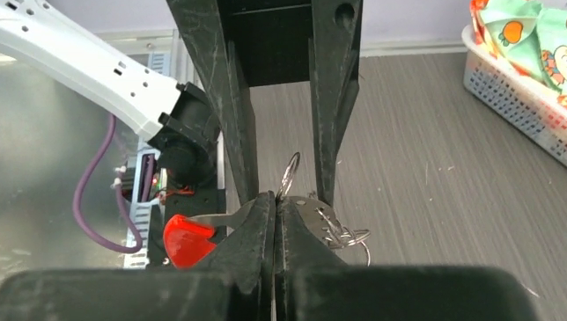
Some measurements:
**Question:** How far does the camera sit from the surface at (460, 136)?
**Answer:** About 23.6 inches.

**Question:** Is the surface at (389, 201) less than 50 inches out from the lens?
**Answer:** Yes.

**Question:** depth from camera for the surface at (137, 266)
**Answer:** About 18.6 inches.

